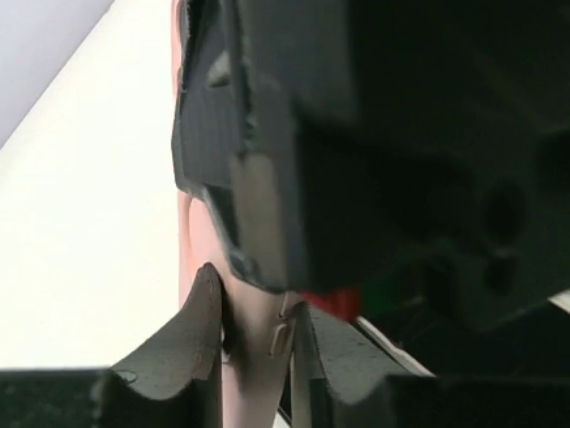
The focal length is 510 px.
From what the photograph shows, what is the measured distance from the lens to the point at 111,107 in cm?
52.8

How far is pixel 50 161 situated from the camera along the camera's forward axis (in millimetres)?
550

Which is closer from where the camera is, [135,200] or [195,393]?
[195,393]

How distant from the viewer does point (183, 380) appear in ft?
0.235

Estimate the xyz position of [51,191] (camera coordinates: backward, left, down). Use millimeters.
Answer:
(-532, 247, -24)

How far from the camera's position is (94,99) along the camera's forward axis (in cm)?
54.8

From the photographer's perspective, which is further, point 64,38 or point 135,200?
point 64,38

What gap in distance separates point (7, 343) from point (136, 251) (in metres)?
0.176

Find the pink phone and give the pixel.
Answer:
[252, 422]

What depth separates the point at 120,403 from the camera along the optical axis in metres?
0.040

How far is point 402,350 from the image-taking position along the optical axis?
30.1 centimetres

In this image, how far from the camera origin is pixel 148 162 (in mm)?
472

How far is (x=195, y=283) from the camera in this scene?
12.7cm

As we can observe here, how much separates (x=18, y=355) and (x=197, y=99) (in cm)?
46.7

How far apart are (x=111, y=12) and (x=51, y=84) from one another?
11.2cm

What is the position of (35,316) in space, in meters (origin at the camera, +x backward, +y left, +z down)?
(-0.478, 0.238, 0.098)

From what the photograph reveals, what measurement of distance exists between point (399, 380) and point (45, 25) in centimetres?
64.2

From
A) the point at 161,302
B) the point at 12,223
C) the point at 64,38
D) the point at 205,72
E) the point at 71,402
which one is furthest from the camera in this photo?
the point at 64,38
